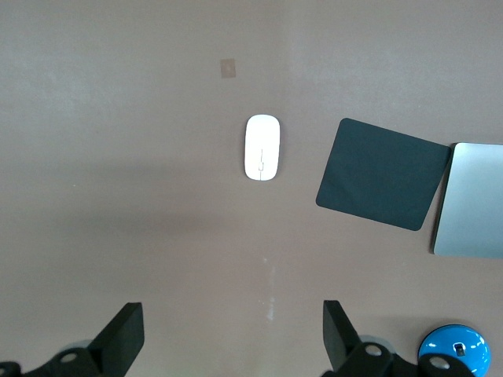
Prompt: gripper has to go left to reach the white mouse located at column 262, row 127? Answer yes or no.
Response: no

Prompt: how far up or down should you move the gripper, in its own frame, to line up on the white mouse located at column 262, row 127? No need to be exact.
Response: Move the gripper 14 centimetres up.

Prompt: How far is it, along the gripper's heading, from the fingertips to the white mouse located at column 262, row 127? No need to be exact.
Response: 37 centimetres from the fingertips.

